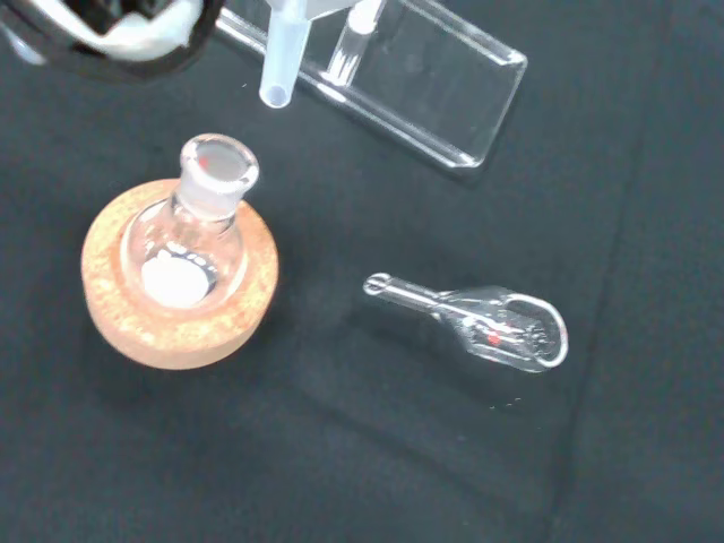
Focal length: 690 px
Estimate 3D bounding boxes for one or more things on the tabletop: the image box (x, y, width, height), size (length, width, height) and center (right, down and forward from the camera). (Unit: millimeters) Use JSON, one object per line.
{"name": "clear pear-shaped glass flask", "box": [121, 135, 138, 179], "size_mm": [47, 37, 100], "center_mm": [-68, -10, 271]}
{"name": "clear pear-shaped glass flask", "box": [363, 274, 205, 98], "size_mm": [105, 33, 27], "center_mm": [53, 23, 341]}

